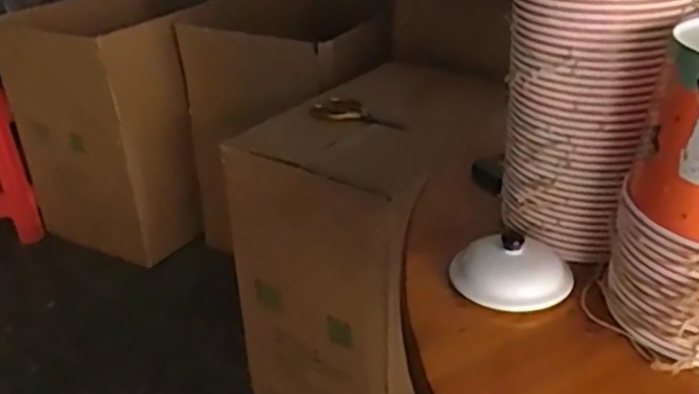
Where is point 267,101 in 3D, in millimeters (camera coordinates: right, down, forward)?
(-208, -241, 1842)

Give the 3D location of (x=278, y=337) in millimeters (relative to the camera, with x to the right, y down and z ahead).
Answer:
(-148, 291, 1507)

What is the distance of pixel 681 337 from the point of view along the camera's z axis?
554 millimetres

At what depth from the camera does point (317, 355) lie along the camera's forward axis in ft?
4.840

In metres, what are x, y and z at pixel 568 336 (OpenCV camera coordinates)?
(0.186, 0.118, 0.616)

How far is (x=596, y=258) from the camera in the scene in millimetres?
684

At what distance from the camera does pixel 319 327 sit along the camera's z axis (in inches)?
57.23

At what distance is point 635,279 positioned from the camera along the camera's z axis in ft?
1.944

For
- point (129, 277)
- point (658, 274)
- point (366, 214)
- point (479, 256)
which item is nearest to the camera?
point (658, 274)

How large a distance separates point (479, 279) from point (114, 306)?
1.421 metres

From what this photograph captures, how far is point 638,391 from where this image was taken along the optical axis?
554 mm

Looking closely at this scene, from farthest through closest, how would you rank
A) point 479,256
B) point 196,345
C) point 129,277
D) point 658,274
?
point 129,277
point 196,345
point 479,256
point 658,274

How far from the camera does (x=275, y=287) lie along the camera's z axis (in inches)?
57.66

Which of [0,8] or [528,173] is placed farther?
[0,8]

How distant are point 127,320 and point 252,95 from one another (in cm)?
64.8

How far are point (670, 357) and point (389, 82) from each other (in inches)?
47.28

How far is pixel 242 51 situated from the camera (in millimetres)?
1765

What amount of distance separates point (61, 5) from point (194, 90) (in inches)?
24.89

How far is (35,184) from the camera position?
2.137 metres

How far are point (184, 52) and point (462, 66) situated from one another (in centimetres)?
71.3

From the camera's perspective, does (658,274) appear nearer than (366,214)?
Yes

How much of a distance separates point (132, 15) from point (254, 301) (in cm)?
142.9
